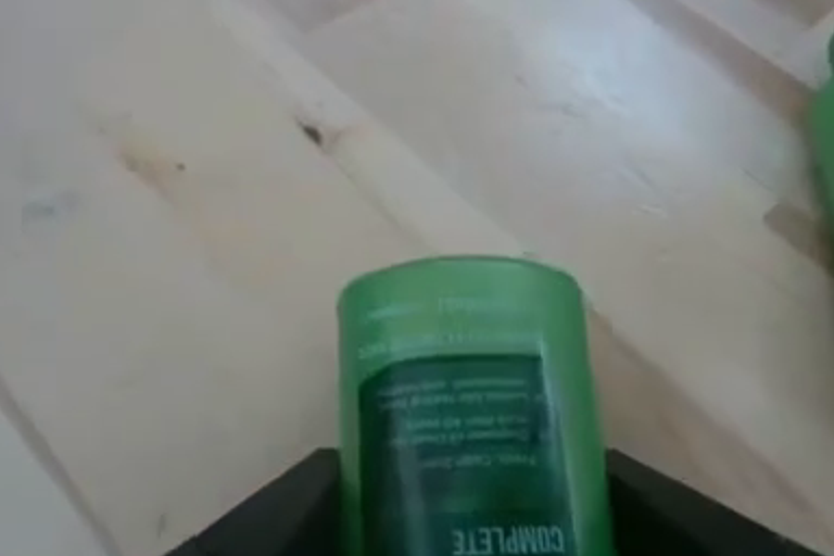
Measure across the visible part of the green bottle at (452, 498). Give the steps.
Actual size ≈ 3.4 cm
Endpoints: (344, 498), (609, 498)
Size in the image = 609 − 344 = 265 px
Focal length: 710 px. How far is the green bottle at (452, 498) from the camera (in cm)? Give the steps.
Distance = focal length × actual size ÷ size in the image = 710 × 3.4 ÷ 265 = 9.1 cm
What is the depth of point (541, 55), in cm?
15.3
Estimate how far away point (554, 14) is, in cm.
15.9
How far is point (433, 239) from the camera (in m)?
0.130
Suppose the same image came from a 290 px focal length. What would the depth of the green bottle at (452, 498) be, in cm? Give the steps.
Distance = focal length × actual size ÷ size in the image = 290 × 3.4 ÷ 265 = 3.7 cm
